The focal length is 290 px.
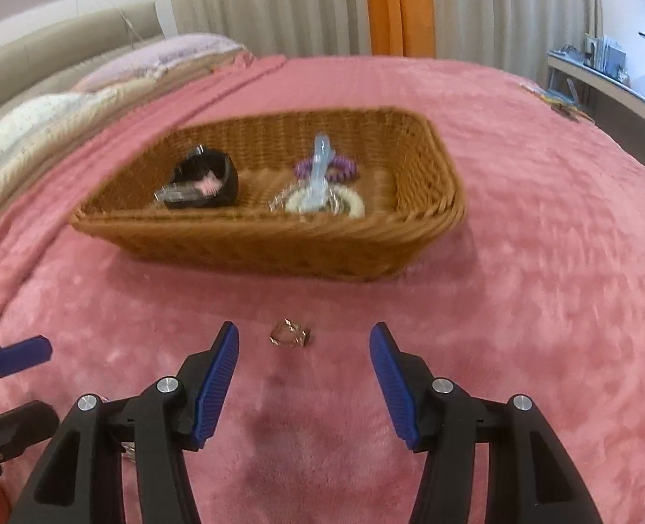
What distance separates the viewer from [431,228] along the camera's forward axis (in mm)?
115

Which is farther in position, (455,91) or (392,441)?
(455,91)

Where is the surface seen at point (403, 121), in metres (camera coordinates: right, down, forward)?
(0.075, -0.127, 0.234)

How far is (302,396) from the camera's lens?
129 mm

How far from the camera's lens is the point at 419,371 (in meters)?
0.086

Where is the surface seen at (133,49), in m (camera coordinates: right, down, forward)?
(-0.965, -1.113, 0.944)

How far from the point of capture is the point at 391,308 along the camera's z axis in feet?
0.524

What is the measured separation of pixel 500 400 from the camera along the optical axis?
0.112m

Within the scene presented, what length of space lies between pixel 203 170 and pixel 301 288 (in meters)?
0.135

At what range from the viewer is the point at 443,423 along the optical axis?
6.2 cm

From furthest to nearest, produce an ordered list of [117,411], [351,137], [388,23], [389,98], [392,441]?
[388,23] > [389,98] > [351,137] > [392,441] > [117,411]

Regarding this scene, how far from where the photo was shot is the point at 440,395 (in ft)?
0.237

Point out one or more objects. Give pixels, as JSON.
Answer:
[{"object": "small gold ring", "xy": [289, 334]}, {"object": "white bead bracelet", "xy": [349, 202]}]

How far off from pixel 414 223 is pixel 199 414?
0.106m

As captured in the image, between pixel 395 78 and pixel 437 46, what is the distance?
128.7 cm

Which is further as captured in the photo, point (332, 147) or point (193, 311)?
point (332, 147)

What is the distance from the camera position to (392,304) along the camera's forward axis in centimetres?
16.2
